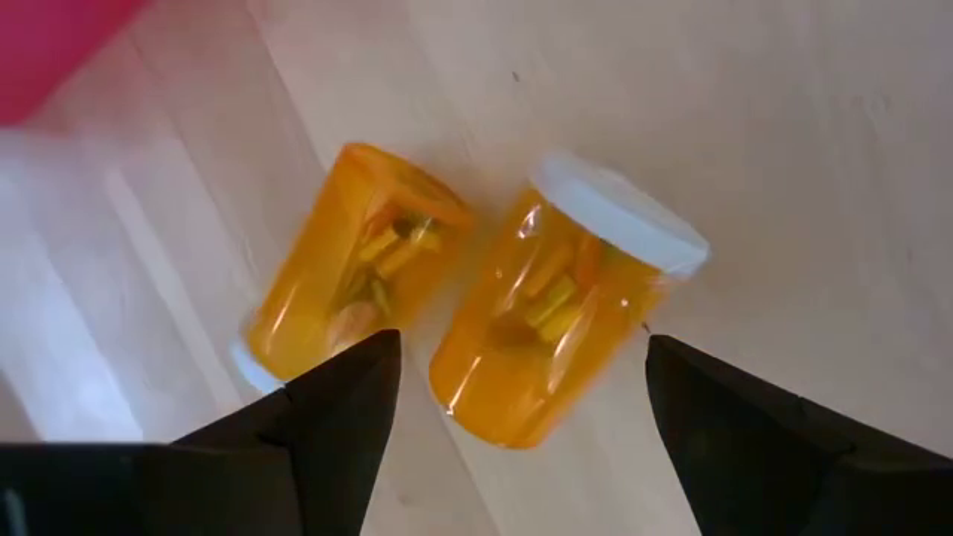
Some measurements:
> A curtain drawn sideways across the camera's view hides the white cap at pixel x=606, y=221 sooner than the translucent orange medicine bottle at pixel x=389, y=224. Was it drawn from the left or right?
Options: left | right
right
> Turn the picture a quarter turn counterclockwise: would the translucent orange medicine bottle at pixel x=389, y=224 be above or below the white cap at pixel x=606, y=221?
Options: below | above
below
